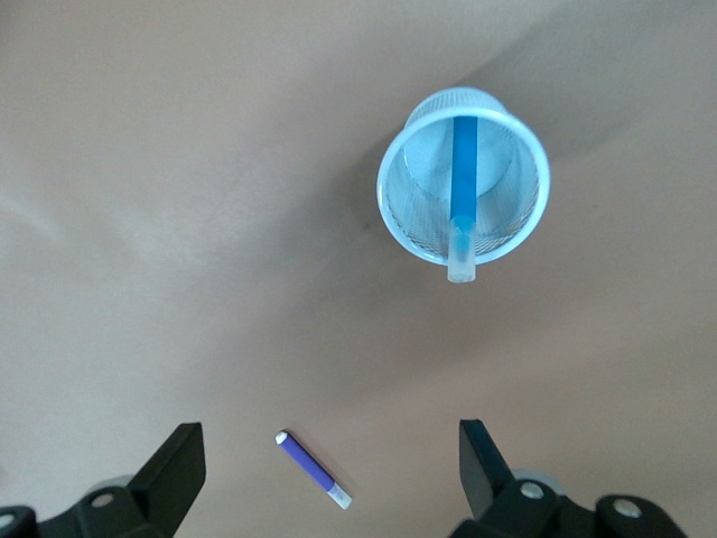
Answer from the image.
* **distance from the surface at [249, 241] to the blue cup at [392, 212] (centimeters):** 18.0
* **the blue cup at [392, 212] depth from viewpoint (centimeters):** 25.6
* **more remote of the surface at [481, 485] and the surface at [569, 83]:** surface at [569, 83]
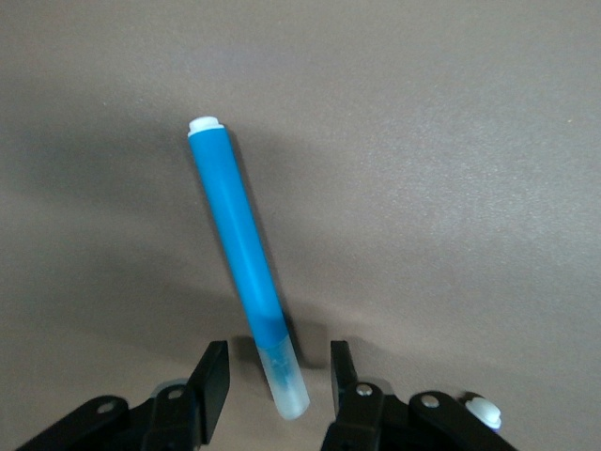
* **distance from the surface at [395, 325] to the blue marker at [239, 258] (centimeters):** 7.6
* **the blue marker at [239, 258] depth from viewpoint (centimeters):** 14.5
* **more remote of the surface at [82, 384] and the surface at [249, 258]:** surface at [82, 384]
